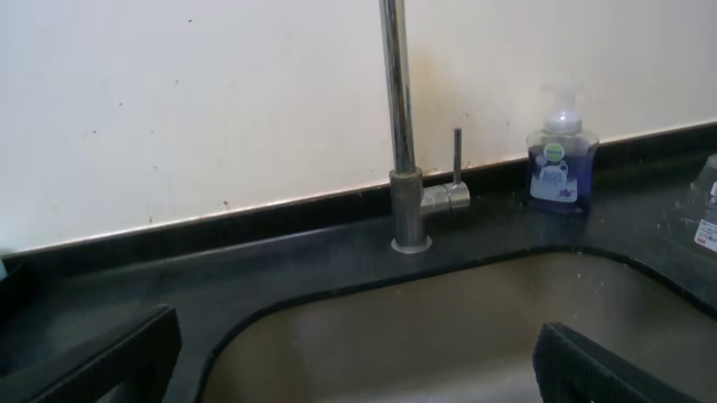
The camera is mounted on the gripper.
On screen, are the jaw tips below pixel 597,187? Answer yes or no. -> Yes
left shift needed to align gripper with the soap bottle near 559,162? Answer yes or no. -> No
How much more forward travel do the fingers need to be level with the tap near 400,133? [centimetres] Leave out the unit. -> 31.8
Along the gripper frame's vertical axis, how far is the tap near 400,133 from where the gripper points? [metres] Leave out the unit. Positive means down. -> 0.044
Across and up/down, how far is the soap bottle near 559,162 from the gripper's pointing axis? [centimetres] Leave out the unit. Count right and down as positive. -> 24.7, 9.4
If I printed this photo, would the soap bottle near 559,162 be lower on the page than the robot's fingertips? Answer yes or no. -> No
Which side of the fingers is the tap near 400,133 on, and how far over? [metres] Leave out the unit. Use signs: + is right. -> 0.041
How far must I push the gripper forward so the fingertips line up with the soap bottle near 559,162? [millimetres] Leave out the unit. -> 364
